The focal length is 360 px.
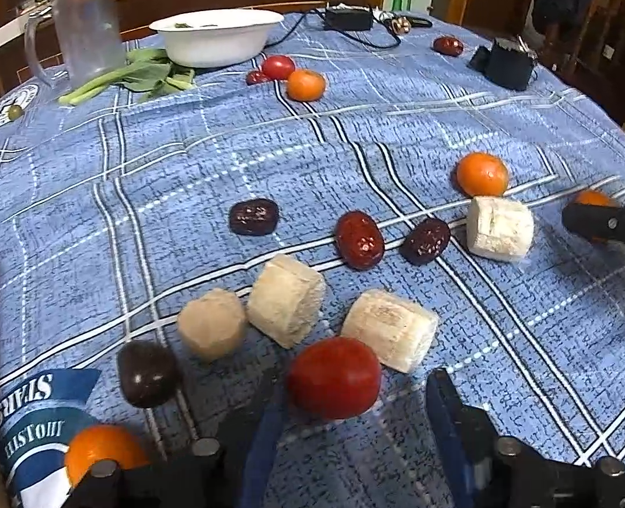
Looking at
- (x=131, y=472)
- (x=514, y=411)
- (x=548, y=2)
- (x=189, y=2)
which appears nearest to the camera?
(x=131, y=472)

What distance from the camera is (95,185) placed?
21.9 cm

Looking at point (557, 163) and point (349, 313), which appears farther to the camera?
point (557, 163)

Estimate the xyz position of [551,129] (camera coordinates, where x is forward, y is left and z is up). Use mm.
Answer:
(289, -235, 132)

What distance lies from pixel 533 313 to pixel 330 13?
50.1 centimetres

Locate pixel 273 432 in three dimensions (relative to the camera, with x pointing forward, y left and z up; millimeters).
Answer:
(94, 12, -51)

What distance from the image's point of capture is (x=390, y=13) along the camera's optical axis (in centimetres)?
54.4

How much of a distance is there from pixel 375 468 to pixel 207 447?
2.64 inches

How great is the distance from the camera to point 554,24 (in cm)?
198.4

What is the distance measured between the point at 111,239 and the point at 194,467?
160 mm

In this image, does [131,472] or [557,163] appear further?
[557,163]

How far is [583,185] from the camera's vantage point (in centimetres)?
21.9

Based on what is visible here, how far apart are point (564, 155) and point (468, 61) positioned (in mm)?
247

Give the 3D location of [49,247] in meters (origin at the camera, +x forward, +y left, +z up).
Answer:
(0.185, 0.169, 0.008)

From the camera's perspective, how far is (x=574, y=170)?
0.746ft

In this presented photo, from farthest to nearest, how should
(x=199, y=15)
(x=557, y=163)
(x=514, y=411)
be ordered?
1. (x=199, y=15)
2. (x=557, y=163)
3. (x=514, y=411)

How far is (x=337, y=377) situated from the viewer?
11.1cm

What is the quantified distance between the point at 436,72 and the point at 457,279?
0.992ft

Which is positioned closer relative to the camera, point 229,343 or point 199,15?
point 229,343

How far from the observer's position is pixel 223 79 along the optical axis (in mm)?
319

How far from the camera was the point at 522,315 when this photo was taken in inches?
6.00

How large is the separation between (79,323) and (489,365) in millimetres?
196

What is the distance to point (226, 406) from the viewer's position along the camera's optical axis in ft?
0.419
